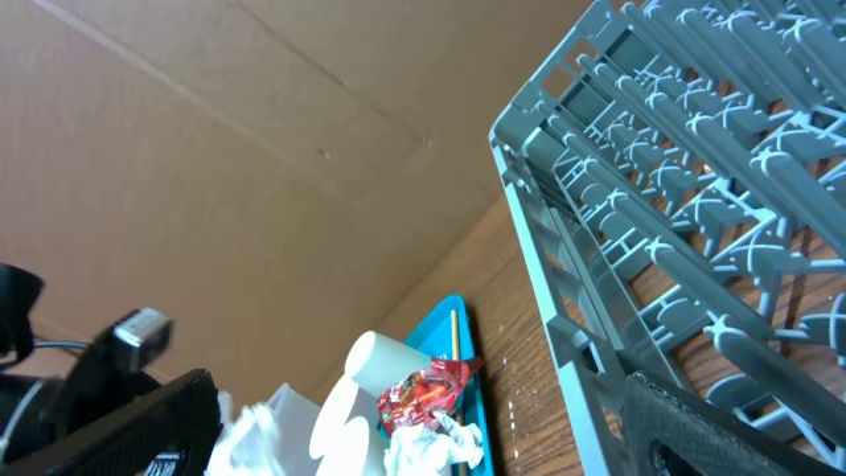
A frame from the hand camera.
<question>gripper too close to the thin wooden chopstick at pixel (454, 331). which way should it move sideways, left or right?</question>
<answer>Left.</answer>
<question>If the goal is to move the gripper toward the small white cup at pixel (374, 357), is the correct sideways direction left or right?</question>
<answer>Left.</answer>
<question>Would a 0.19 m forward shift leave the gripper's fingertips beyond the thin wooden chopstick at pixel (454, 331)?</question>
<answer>No.</answer>
